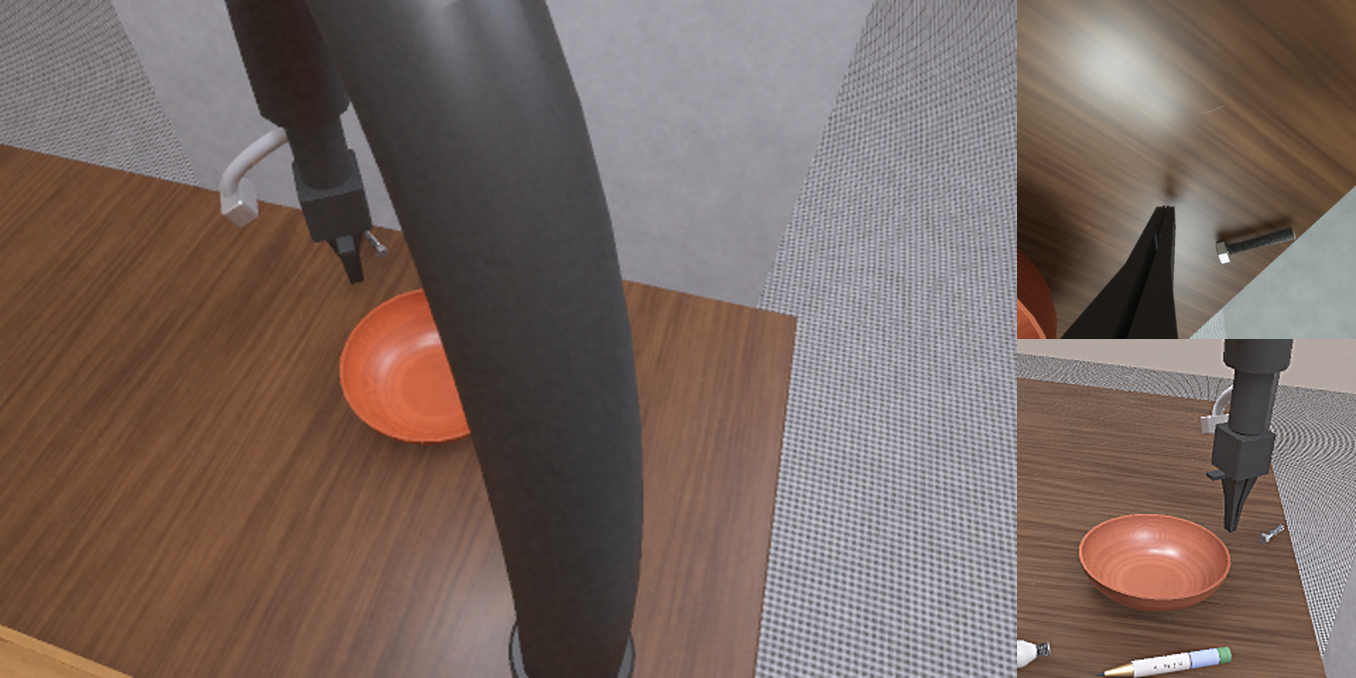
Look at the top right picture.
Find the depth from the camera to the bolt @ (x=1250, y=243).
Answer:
About 5.3 inches
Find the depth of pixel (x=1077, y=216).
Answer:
About 5.5 inches
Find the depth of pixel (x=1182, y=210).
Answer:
About 5.3 inches
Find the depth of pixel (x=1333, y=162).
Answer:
About 4.7 inches
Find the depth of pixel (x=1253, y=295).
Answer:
About 23.5 inches
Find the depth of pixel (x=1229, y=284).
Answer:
About 6.3 inches
